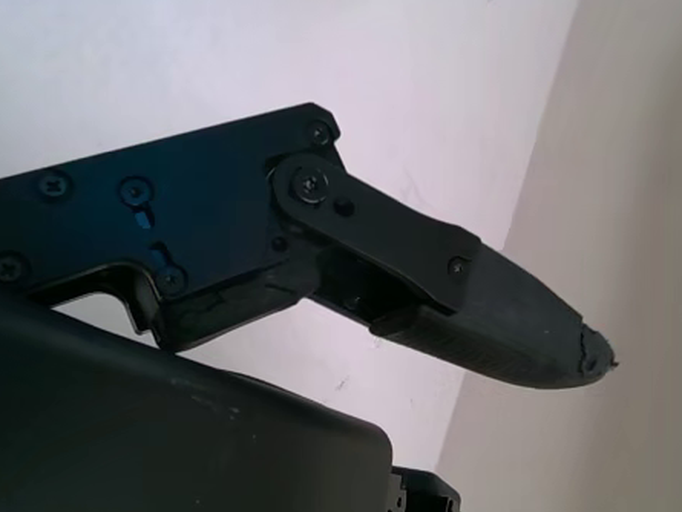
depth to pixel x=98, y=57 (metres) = 0.21
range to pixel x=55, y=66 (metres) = 0.20
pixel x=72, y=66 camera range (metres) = 0.20
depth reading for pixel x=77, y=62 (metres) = 0.20
